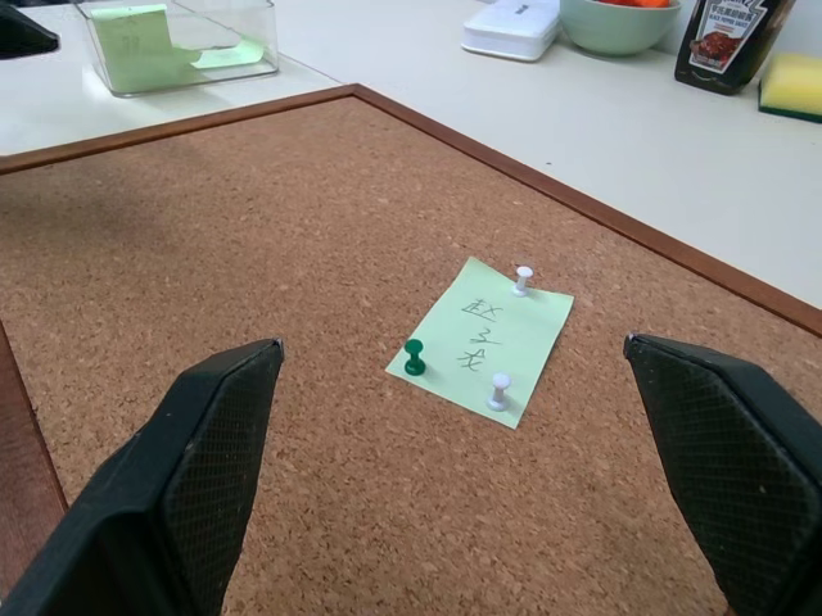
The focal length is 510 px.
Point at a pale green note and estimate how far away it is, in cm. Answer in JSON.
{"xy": [480, 333], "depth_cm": 20.0}
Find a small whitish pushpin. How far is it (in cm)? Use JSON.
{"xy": [497, 403], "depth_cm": 17.6}
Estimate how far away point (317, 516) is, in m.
0.14
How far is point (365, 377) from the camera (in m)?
0.18
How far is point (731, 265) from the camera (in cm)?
26.6
